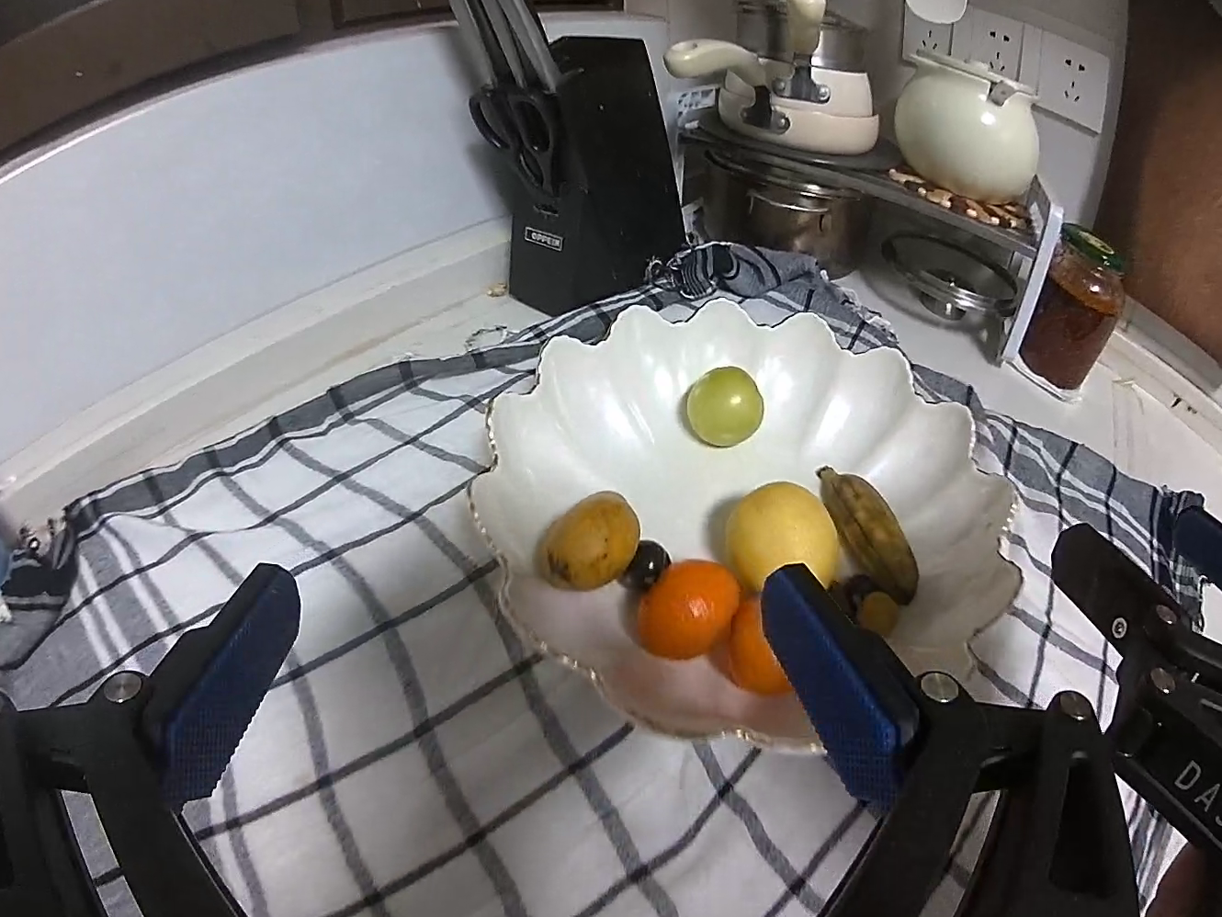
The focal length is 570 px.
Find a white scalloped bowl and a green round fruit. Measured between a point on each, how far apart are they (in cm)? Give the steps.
White scalloped bowl: pixel (600, 419), depth ~ 34.5 cm
Green round fruit: pixel (722, 402), depth ~ 32.2 cm
Offset across the image ~ 7.2 cm
Depth offset = 34.5 - 32.2 = 2.3 cm
Total distance = sqrt(offset across the image**2 + depth offset**2) = sqrt(7.2**2 + 2.3**2) = 7.6 cm
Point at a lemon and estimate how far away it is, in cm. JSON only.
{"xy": [778, 527], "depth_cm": 23.6}
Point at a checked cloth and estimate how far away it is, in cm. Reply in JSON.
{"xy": [432, 797], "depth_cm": 20.1}
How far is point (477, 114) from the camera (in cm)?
39.7
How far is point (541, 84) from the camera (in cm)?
34.9
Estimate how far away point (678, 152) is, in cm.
54.1
